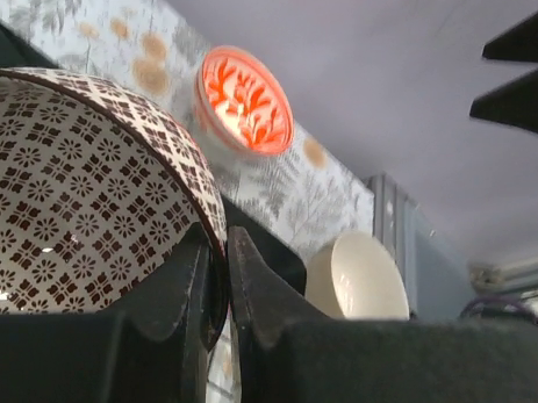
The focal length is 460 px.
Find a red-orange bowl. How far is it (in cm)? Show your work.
Location: (244, 100)
Edges: (202, 62), (287, 147)
Apparent size = √((287 - 202)² + (147 - 62)²) = 120 px
Actual size ≈ 11.4 cm
Distance from the camera = focal length × actual size / apparent size = 460 × 11.4 / 120 = 43.7 cm
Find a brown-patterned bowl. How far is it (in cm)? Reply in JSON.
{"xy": [44, 187], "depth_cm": 17.7}
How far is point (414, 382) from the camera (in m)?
0.031
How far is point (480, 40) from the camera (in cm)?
48.9
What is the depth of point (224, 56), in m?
0.441
